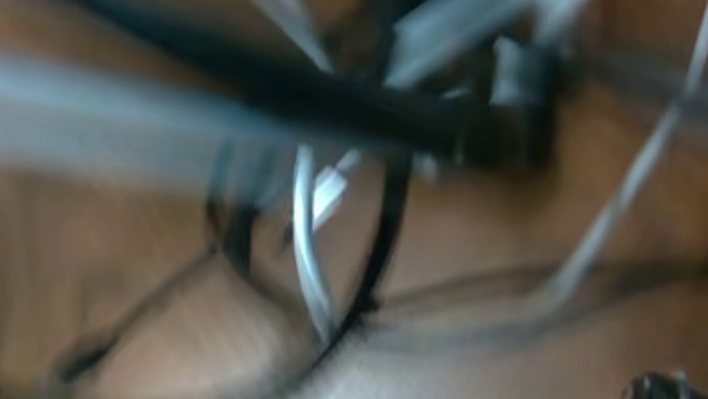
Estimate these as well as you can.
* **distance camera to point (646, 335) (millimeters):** 225
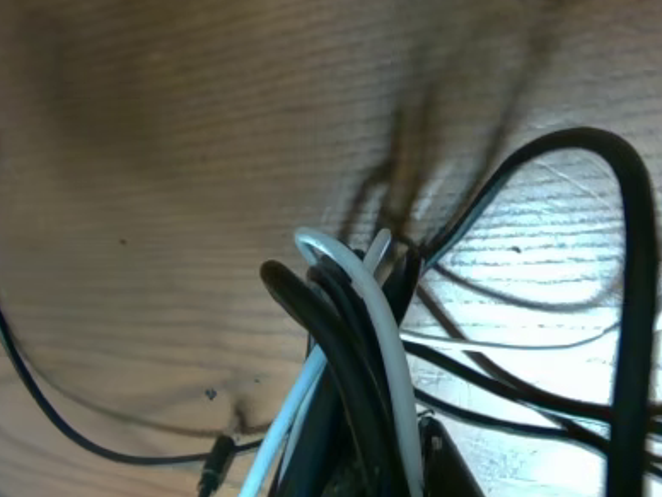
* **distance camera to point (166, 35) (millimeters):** 181
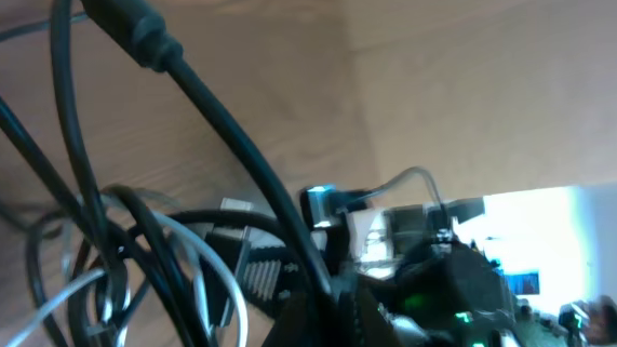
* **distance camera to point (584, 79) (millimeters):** 668
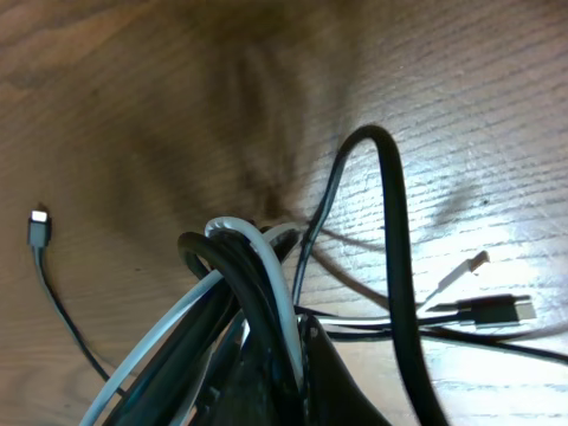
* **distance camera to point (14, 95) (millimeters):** 204
